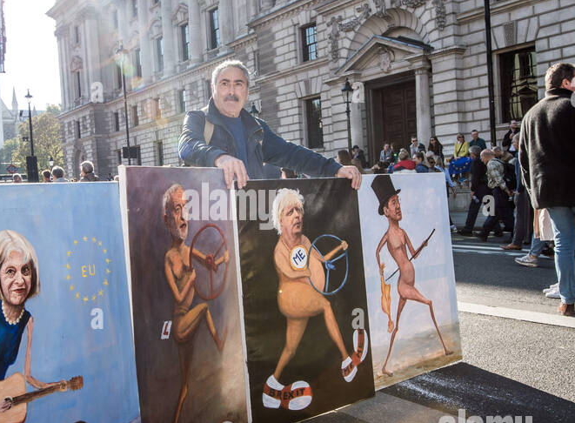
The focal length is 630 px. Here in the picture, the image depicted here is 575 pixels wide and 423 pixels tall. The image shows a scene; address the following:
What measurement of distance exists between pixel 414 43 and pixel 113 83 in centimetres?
4189

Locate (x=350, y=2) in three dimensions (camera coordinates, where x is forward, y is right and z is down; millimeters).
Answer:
(28751, 2678, -9204)

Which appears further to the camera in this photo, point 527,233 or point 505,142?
point 505,142

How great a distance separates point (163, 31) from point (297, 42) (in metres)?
20.6

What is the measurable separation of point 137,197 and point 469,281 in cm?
587

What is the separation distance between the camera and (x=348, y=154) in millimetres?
14510

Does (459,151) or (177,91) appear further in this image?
(177,91)

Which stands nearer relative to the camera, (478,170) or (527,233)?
(527,233)

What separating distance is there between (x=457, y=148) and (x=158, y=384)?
62.7 feet

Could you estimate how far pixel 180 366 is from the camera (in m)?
2.75

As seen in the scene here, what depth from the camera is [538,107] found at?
5.91 metres

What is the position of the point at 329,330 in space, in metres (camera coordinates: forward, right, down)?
(3.40, 0.22, 0.65)

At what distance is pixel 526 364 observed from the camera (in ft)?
14.0

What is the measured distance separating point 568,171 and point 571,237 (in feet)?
1.88

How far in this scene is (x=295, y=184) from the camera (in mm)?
3307

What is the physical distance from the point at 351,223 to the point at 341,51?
26993mm

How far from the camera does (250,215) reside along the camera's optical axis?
315 centimetres

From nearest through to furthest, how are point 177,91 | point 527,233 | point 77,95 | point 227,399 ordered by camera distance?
point 227,399 < point 527,233 < point 177,91 < point 77,95

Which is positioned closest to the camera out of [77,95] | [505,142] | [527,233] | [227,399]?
[227,399]

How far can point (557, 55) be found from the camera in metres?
22.6

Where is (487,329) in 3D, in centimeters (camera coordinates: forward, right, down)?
(529, 163, 98)

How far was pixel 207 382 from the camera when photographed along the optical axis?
2.94 metres

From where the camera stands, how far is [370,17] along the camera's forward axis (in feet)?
91.4
